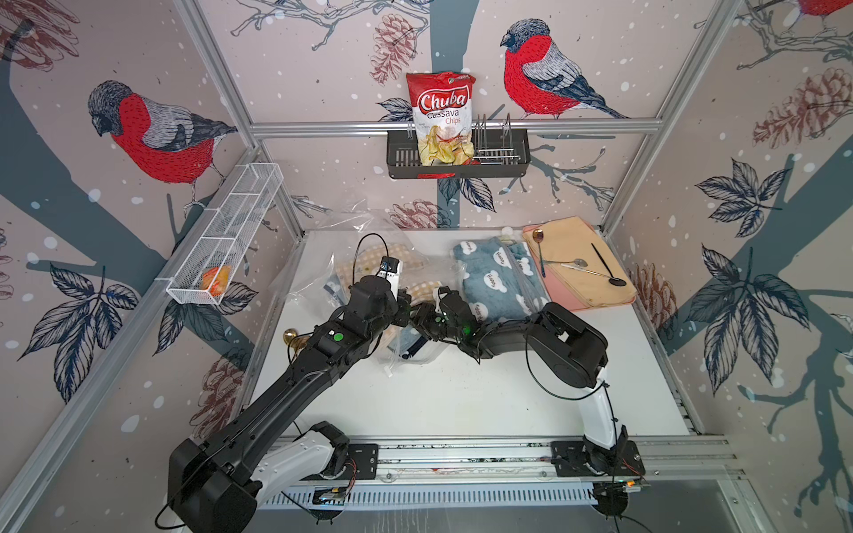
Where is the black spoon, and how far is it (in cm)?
(613, 280), 106.6 cm
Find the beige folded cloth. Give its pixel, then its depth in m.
(577, 252), 1.160 m
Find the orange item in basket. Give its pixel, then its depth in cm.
(216, 279), 67.5 cm
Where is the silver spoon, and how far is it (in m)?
(580, 262), 1.126 m
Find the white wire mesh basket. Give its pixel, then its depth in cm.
(231, 225), 81.7 cm
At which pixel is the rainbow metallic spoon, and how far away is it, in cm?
(538, 235), 118.7 cm
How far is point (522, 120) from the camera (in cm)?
97.6
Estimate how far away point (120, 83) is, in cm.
58.9
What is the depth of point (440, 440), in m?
0.786
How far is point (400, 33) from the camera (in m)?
0.801
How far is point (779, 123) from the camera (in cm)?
64.0
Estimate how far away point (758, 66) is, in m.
0.683
